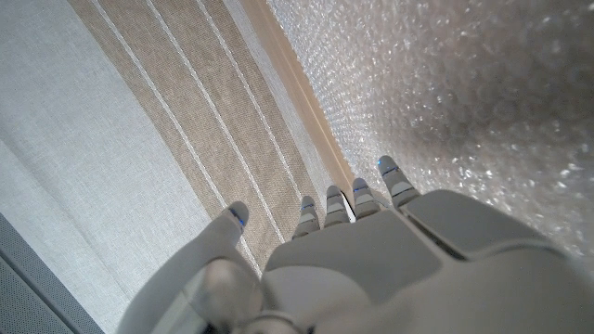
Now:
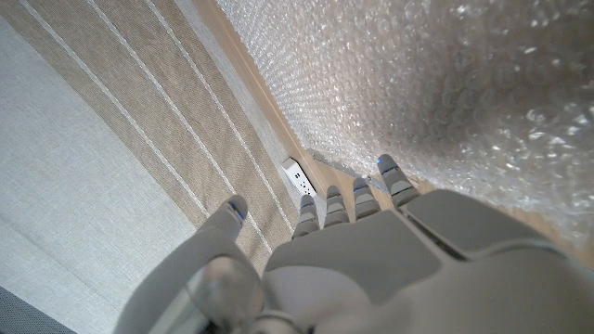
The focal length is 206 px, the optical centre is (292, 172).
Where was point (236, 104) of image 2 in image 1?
[283, 126]
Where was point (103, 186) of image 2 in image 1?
[150, 196]
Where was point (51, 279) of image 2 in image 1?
[95, 279]
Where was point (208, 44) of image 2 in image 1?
[263, 65]
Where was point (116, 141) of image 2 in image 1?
[168, 154]
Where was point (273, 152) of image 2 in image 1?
[316, 179]
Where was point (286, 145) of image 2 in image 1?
[333, 174]
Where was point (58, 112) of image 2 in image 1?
[124, 124]
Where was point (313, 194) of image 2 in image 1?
hidden
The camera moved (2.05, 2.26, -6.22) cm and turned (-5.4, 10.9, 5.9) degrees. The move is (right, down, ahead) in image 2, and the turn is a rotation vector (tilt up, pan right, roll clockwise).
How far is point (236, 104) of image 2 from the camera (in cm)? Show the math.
In image 1: (283, 126)
Lens distortion: small
Without the rotation = (283, 126) rotated by (5.4, -10.9, -5.9) degrees = (236, 107)
Shift in y = 107 − 104 = 3 px, too small to triangulate
Depth ≈ 64.6 cm
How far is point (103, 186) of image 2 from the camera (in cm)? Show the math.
In image 1: (150, 196)
Lens distortion: small
Without the rotation = (150, 196) rotated by (5.4, -10.9, -5.9) degrees = (88, 198)
Shift in x = 88 − 103 = -15 px
Pixels from centre = 88 − 292 = -204 px
Depth = (focal length × move right − pixels from centre × move ahead) ÷ shift = (206 × 2.05 − (-204) × (-6.22)) ÷ (-15) = (422.3 − 1268.88) ÷ (-15) = -846.58 ÷ (-15) = 56.4 cm
